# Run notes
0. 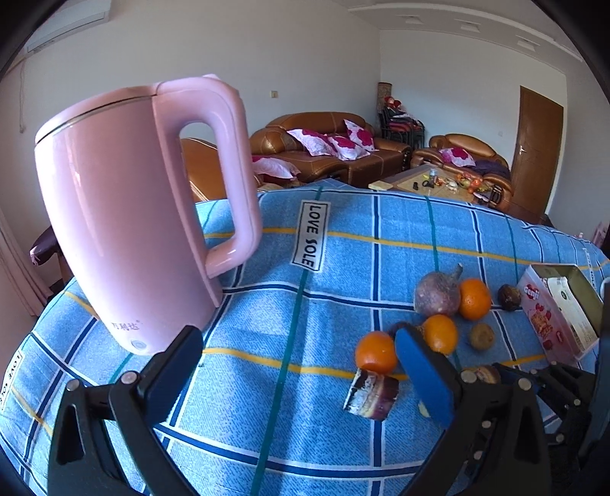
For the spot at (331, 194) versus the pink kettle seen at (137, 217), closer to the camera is the pink kettle seen at (137, 217).
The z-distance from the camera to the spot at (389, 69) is 2.951 meters.
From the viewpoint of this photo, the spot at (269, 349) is 0.180 meters away.
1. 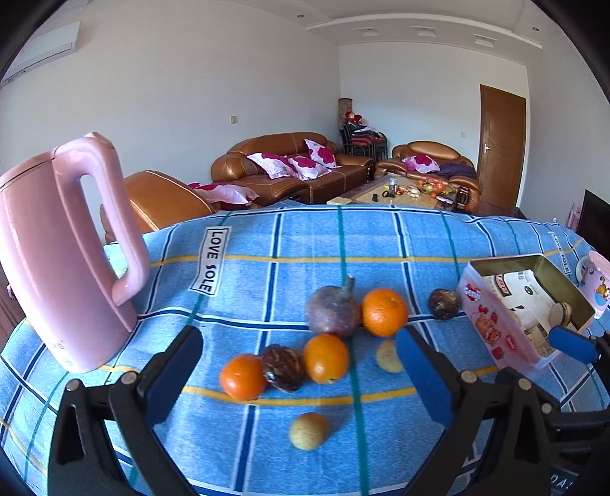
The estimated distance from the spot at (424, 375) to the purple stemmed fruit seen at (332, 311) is 0.109 meters.
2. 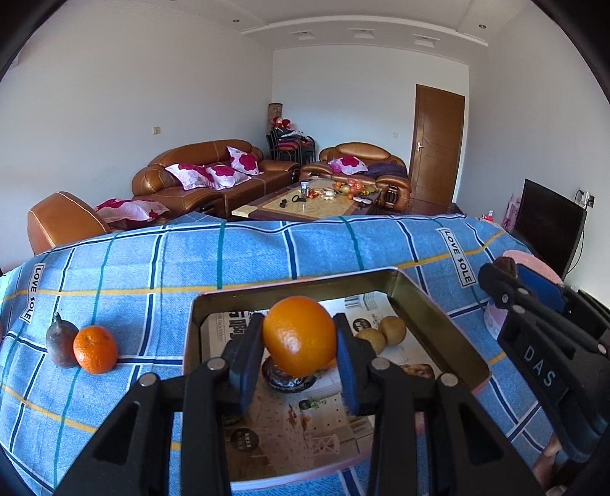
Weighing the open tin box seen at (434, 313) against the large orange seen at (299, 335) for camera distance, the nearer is the large orange.
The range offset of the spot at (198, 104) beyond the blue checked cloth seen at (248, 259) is 2.043 meters.
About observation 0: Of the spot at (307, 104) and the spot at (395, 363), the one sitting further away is the spot at (307, 104).
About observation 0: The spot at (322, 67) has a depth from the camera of 2.291 meters.
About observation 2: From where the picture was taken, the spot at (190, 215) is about 1.367 meters away.
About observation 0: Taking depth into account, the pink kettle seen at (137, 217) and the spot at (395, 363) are 0.210 meters apart.
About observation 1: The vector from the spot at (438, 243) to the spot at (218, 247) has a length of 0.285 meters.
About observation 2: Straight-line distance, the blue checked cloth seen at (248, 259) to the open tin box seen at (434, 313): 0.192 meters.
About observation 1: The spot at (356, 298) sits 0.235 meters from the camera.
